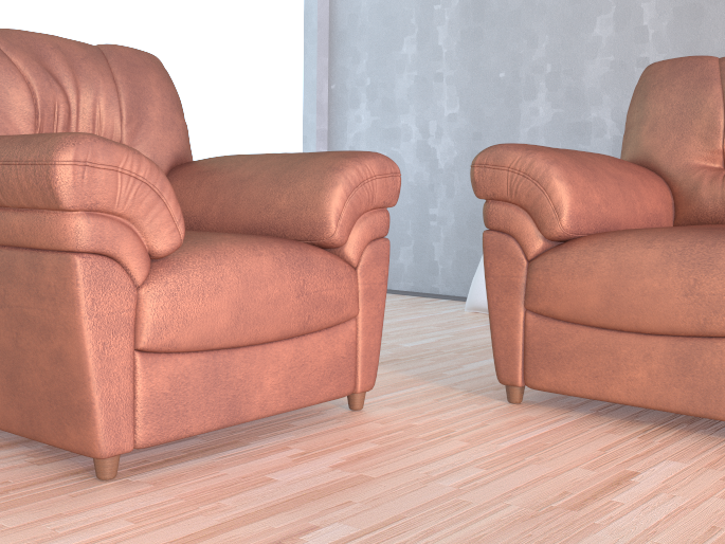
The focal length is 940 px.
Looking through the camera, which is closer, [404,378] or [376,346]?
[376,346]

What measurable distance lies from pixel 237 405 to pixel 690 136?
5.18 ft

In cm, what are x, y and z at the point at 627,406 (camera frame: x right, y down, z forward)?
(66, 34, 233)

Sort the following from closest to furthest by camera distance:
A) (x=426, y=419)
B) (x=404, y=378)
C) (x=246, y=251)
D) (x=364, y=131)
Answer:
(x=246, y=251), (x=426, y=419), (x=404, y=378), (x=364, y=131)

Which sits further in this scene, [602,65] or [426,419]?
[602,65]

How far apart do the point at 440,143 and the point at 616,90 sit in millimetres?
939

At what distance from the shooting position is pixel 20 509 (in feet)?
5.19

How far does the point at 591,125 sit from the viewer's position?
4019 mm

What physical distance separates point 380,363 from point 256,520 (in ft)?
4.51

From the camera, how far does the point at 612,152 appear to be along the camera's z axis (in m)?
3.96

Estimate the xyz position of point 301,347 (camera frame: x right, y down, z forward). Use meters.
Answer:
(-0.13, 0.16, 2.07)

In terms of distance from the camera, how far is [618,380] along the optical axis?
2136 millimetres

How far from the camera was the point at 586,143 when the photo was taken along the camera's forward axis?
404 centimetres

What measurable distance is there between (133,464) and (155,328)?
0.95 ft

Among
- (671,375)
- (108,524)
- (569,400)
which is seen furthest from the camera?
(569,400)

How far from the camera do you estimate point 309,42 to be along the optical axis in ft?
16.2

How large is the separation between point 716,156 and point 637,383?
89 cm

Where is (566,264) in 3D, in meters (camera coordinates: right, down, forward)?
(0.48, -0.02, 2.18)

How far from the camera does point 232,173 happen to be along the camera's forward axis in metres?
2.37

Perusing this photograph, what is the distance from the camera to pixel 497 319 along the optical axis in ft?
7.66

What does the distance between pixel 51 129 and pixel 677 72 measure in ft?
5.90

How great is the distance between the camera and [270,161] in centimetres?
235
